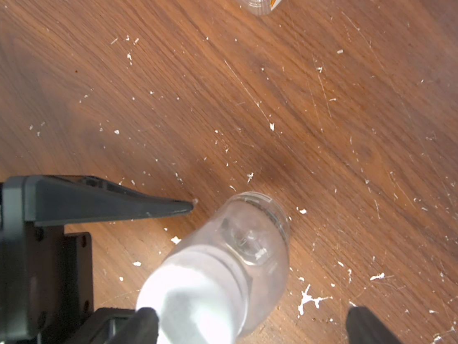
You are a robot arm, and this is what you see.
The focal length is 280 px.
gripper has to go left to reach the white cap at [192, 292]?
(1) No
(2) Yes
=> (2) Yes
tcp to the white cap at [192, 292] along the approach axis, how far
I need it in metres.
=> 0.010 metres
